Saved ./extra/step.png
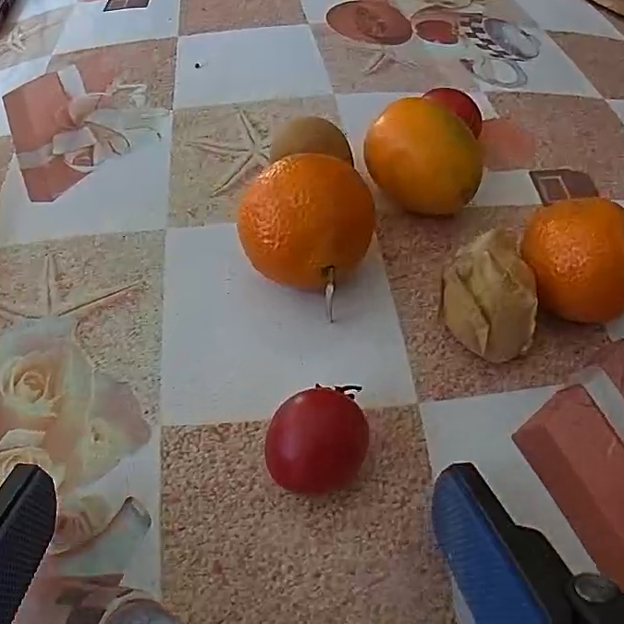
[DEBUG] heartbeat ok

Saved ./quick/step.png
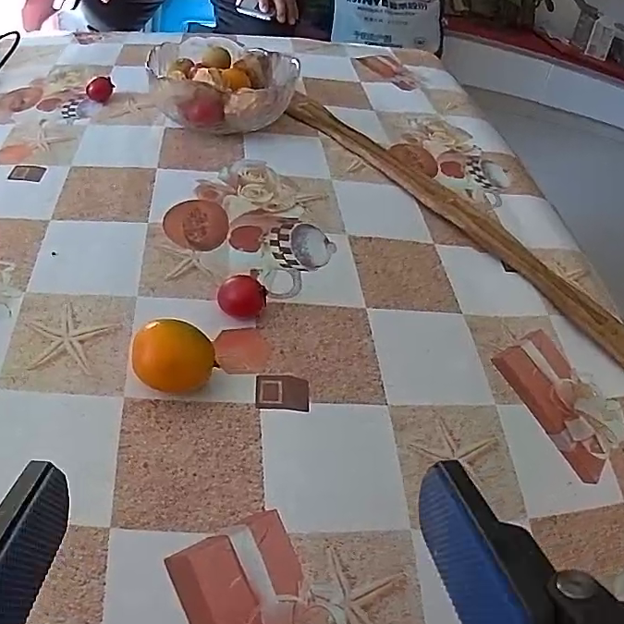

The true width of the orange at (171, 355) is 38 millimeters.
